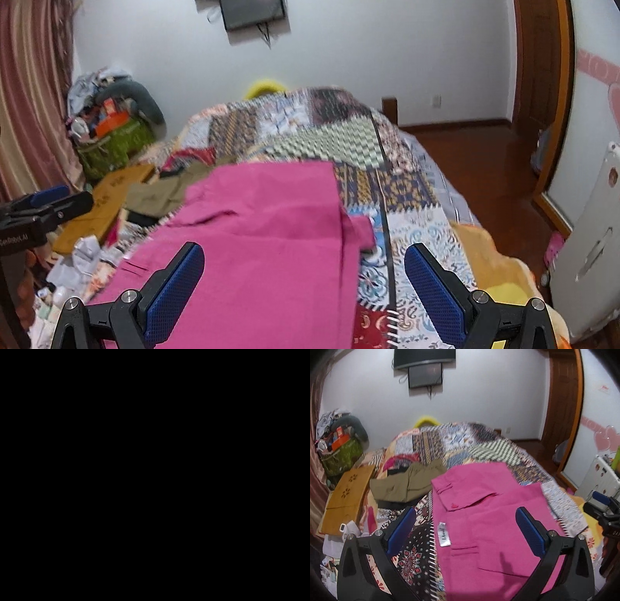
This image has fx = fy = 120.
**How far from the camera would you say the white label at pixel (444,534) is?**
about 200 mm

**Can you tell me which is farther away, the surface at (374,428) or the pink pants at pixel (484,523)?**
the surface at (374,428)

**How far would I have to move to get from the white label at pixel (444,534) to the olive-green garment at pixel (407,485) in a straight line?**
about 305 mm

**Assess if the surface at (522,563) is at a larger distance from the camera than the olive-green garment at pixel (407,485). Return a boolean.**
false

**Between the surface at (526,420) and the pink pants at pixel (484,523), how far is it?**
about 2131 mm

